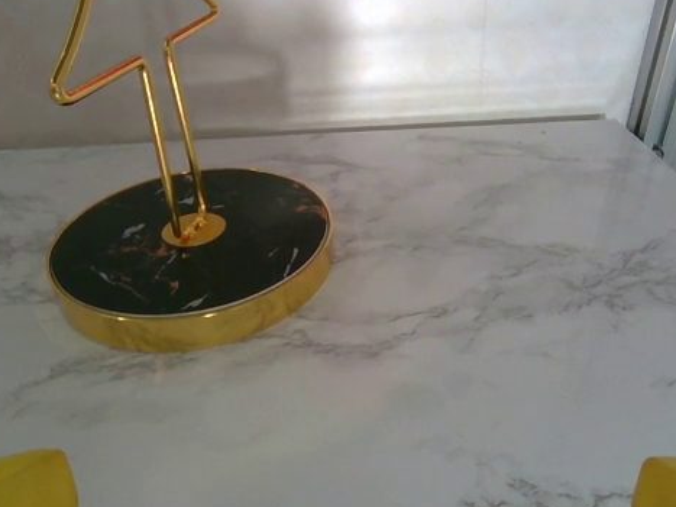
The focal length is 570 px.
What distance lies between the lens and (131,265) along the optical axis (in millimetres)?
293

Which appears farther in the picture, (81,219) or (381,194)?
(381,194)

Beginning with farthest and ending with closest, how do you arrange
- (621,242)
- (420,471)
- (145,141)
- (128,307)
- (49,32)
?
(145,141) → (49,32) → (621,242) → (128,307) → (420,471)

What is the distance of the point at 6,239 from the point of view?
360mm

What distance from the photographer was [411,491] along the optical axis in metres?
0.20

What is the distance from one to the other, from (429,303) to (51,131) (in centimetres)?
36.8

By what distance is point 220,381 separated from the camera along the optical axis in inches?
9.96

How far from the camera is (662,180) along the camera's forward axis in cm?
39.0

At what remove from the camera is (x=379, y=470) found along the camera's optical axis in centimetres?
21.2

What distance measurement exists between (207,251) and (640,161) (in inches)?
12.60

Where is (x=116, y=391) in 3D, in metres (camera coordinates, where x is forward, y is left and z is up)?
(0.251, 0.097, -0.061)

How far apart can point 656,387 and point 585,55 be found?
32.9cm

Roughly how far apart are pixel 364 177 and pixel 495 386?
0.21 meters

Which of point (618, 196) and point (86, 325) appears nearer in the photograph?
point (86, 325)

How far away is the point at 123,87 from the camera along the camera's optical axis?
46.7 cm

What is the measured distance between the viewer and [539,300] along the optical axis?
0.29 metres

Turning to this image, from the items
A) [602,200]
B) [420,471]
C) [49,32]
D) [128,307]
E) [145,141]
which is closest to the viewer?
[420,471]

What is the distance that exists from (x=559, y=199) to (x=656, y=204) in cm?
6.1

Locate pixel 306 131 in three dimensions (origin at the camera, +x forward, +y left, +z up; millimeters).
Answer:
(496, 27, 106)

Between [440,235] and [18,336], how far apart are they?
9.25 inches

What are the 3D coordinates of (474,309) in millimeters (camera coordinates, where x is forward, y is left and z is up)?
(285, -69, -28)

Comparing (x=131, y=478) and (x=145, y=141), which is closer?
(x=131, y=478)

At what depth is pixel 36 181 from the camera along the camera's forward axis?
16.78 inches
